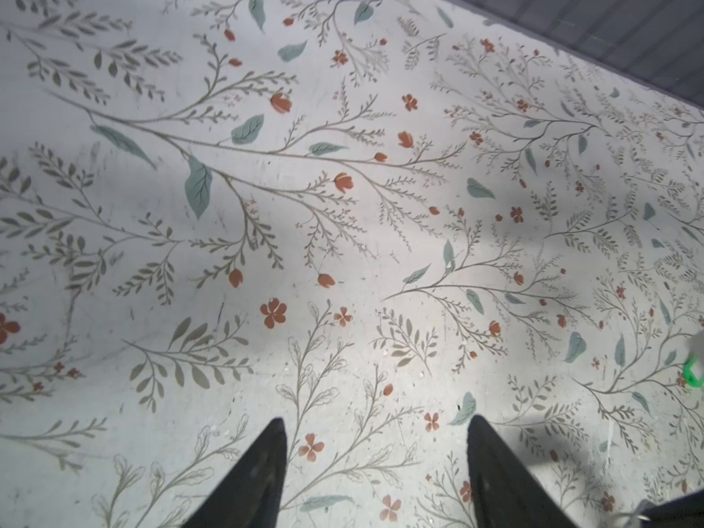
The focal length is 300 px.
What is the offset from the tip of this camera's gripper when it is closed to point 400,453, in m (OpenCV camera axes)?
(0.025, 0.066, 0.100)

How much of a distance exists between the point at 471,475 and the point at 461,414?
13.8cm

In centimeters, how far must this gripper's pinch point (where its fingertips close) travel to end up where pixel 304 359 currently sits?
10.6

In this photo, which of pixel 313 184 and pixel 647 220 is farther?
pixel 647 220

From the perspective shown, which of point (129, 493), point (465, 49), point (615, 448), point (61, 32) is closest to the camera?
point (129, 493)

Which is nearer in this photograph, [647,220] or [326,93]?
[326,93]

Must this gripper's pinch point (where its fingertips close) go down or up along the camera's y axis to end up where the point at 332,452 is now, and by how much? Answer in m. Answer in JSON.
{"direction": "down", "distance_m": 0.057}

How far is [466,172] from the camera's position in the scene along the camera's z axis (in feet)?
0.886

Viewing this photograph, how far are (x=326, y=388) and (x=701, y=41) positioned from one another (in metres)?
0.676

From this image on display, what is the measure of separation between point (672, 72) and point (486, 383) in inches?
23.61

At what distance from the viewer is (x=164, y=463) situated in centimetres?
16.3

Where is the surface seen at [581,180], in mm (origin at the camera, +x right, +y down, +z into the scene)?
(260, -88, 315)

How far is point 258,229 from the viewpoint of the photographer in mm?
206

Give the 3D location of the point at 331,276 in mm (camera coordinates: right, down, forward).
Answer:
(-13, 8, 212)

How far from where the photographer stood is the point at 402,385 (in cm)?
20.6

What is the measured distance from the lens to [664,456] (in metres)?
0.252

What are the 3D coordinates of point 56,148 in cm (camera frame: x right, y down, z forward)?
(-17.1, -6.3, 18.8)

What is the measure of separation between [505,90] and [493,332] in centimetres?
25.1

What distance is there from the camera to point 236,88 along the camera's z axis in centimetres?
22.8

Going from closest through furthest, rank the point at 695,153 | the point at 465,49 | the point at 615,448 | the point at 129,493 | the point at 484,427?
the point at 484,427 → the point at 129,493 → the point at 615,448 → the point at 465,49 → the point at 695,153

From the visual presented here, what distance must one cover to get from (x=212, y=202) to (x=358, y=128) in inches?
5.02

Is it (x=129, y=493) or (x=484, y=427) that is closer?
(x=484, y=427)

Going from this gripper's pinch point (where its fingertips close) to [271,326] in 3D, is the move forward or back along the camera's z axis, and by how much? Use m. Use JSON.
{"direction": "forward", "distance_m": 0.099}

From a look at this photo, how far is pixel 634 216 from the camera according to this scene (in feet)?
1.072

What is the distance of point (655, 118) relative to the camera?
0.397 metres

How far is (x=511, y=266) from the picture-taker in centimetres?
25.8

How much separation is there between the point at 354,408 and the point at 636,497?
0.263 metres
